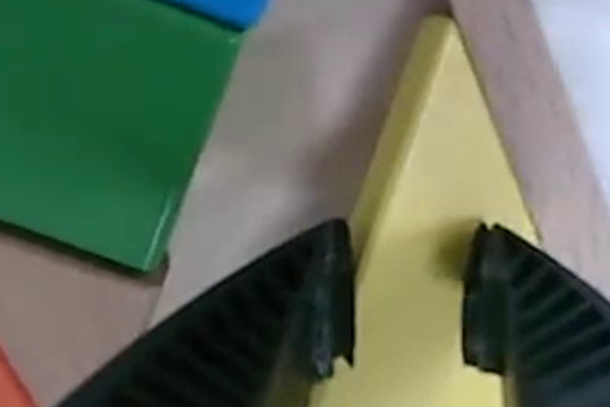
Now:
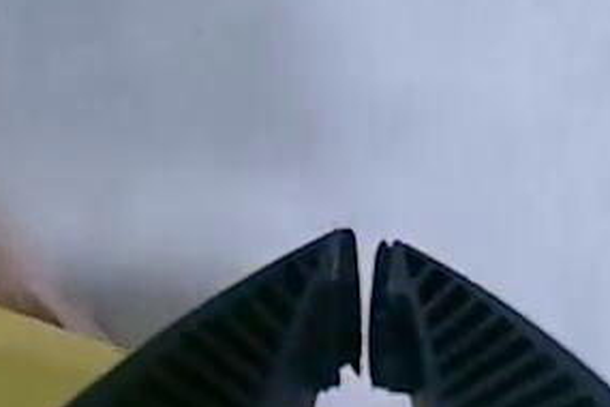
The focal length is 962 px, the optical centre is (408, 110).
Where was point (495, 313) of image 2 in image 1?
on the gripper
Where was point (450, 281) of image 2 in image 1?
on the gripper
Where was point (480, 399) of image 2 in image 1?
on the gripper
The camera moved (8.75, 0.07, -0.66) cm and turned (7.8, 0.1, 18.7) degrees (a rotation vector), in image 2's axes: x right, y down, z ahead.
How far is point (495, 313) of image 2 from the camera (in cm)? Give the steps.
Match in image 1: it moves with the camera, so can't triangulate
Estimated depth ≈ 10.7 cm
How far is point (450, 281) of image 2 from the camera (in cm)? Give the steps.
Match in image 1: it moves with the camera, so can't triangulate
Estimated depth ≈ 11.3 cm
